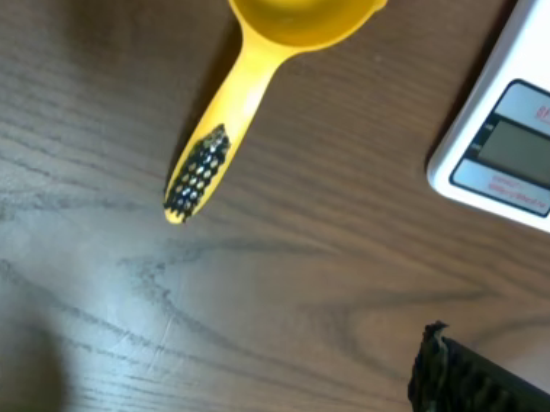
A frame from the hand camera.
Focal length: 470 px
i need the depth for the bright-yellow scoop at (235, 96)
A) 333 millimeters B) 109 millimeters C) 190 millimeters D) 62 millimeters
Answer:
C
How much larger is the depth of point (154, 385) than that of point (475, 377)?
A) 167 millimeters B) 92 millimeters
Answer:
A
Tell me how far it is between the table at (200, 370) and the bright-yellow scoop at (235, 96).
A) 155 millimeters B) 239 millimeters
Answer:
A
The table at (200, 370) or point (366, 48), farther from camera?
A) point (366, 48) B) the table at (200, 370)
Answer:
B
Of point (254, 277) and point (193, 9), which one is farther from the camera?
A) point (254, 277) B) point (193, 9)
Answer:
A
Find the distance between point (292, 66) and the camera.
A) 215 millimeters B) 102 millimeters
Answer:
A
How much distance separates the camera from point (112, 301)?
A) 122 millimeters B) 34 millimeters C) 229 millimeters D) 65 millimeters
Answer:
C
